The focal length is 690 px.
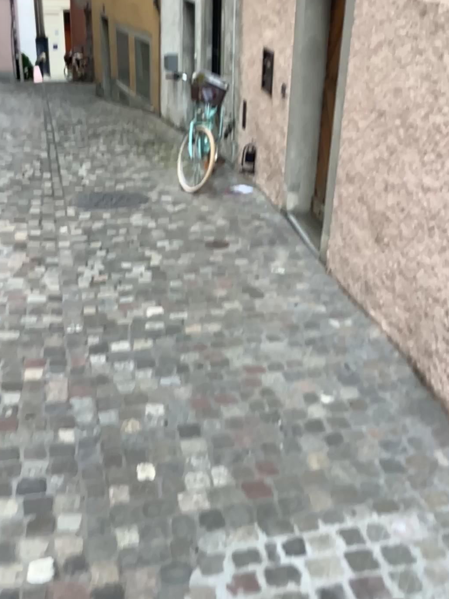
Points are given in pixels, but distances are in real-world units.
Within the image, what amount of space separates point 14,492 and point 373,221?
7.06ft

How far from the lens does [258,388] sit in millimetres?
3102

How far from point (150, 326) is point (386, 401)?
1366 mm

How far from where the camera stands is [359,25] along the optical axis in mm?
3639

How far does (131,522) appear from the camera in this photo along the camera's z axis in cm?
231

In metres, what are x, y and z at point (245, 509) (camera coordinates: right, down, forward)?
(0.07, 0.70, 2.37)

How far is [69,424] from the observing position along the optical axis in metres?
2.83

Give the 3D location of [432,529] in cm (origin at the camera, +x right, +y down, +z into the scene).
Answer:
(68, 74, 228)

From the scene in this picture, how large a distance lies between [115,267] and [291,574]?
9.34ft

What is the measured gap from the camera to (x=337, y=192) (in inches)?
165

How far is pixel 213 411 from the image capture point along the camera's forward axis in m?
2.93

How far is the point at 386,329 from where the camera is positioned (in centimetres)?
340

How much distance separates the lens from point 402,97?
3126 millimetres

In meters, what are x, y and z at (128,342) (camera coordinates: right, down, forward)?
(-0.49, 0.22, 3.56)

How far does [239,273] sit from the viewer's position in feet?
14.8

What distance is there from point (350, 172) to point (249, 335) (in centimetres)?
114

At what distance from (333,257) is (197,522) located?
2365mm
